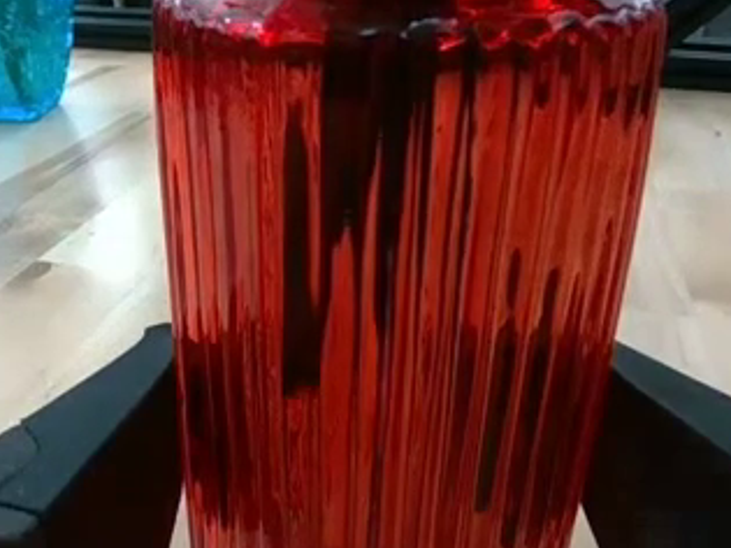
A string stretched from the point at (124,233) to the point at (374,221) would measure 23.2 cm.
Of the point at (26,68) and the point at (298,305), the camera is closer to the point at (298,305).
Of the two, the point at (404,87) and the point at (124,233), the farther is the point at (124,233).
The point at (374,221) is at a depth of 6.6 cm.
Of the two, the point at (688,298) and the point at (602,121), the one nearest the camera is the point at (602,121).
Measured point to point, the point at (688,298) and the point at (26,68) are 33.8 cm apart.
